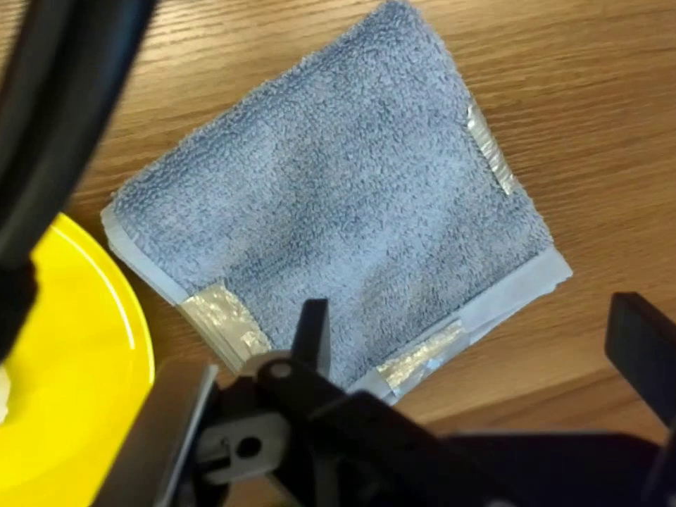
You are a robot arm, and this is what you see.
[request] Judge whether pixel (x=384, y=207) lies more than 0.4 m away from the camera. Write 1 for yes and 0 for no.
[reply] 0
[request] Please verify whether the lens is less than 0.5 m from pixel (x=577, y=227). Write 1 for yes and 0 for no.
[reply] 1
[request] Report the point-to-point distance between pixel (x=517, y=239) and pixel (x=253, y=403). Report lengths in m.
[reply] About 0.209 m.
